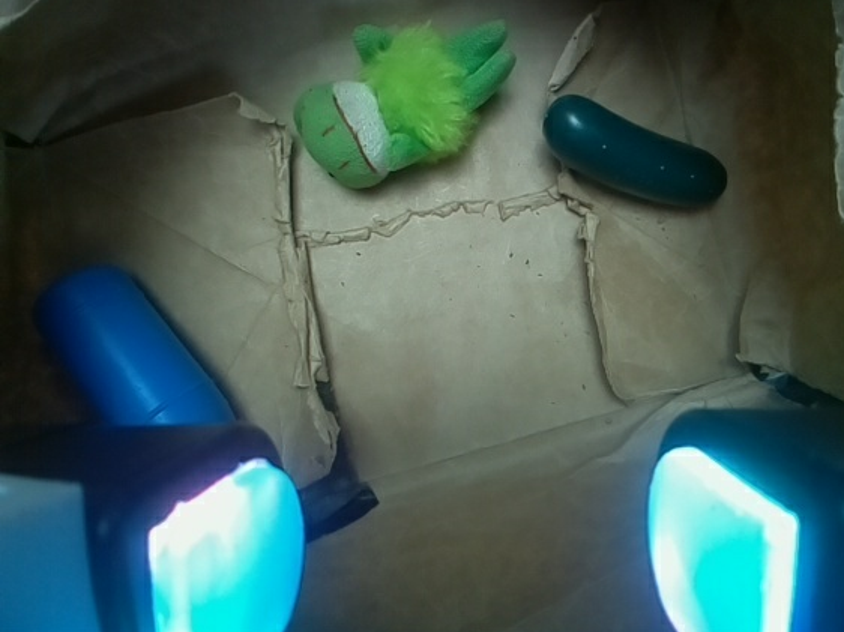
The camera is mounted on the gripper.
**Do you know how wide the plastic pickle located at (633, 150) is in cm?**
~2.2 cm.

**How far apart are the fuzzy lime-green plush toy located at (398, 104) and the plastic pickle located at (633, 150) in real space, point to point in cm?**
~7.9 cm.

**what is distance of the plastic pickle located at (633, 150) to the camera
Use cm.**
~16.4 cm.

